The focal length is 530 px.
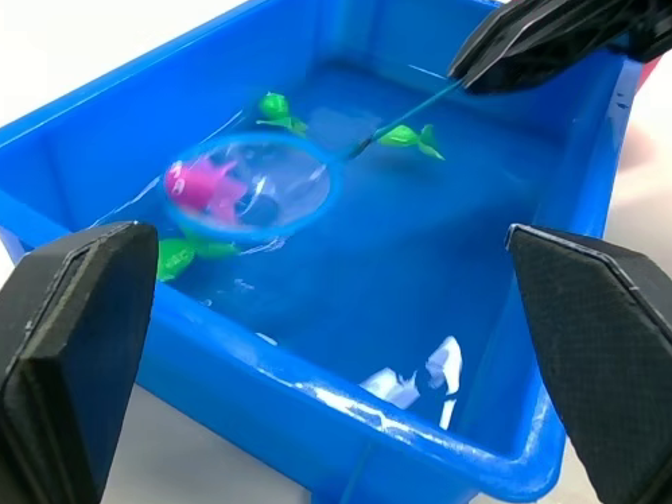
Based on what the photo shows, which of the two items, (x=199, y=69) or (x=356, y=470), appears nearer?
(x=356, y=470)

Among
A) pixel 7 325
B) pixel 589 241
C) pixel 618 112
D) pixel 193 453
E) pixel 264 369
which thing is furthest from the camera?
pixel 618 112

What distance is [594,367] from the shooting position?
75mm

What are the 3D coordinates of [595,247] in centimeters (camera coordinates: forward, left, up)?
(8.0, -3.8, 0.1)

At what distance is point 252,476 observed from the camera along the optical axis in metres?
0.177

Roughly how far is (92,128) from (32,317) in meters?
0.162

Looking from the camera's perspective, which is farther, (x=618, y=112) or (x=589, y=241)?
(x=618, y=112)

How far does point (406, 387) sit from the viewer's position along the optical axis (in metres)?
0.199

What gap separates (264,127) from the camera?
305 millimetres

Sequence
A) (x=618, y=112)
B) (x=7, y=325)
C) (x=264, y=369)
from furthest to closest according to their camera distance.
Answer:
(x=618, y=112)
(x=264, y=369)
(x=7, y=325)

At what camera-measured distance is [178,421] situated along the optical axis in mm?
185

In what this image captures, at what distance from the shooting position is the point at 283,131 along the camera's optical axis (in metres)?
0.304

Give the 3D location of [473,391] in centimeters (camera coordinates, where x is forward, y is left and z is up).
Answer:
(20.1, -5.1, -5.3)

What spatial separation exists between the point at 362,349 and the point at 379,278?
39mm

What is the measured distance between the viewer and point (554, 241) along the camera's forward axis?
0.087 meters

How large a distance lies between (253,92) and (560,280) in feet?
0.822

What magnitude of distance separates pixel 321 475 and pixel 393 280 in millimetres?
96

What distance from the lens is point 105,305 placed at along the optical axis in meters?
0.068

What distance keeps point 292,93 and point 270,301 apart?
17.1 cm

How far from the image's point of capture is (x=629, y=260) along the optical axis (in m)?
0.075

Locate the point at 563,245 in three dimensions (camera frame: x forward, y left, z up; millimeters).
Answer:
(84, -35, 1)
